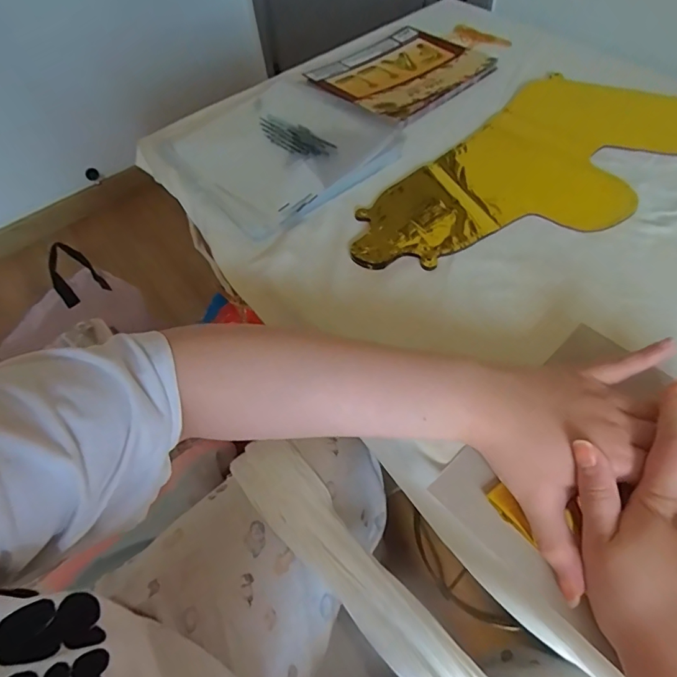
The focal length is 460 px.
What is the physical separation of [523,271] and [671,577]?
0.837 ft

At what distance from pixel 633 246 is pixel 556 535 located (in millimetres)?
282

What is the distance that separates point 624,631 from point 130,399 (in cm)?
30.6

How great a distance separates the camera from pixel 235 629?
0.448 metres

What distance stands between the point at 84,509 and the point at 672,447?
0.350 meters

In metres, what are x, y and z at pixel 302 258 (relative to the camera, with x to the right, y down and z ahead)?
(-0.034, -0.077, 0.444)

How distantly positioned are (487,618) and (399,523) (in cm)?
24.7

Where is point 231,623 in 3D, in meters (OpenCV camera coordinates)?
(-0.104, 0.277, 0.449)

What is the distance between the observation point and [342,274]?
43.3 cm

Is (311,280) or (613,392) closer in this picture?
(613,392)

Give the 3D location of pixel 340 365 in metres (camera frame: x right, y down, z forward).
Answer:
(0.001, 0.018, 0.311)

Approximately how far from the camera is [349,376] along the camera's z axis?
0.309 metres

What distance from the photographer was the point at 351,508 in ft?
1.784

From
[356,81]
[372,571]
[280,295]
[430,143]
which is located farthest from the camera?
[356,81]

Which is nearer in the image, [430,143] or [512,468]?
[512,468]

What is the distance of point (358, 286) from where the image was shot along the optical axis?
16.60 inches

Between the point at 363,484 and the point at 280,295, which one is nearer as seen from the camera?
the point at 280,295

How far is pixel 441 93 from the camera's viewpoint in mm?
589

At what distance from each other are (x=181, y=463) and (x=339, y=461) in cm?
26.4

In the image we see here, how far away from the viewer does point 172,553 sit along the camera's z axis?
477 mm

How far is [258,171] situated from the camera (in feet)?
1.747

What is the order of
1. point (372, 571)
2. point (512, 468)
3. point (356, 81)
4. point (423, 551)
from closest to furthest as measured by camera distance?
point (512, 468), point (372, 571), point (356, 81), point (423, 551)

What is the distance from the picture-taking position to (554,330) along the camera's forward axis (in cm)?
37.9
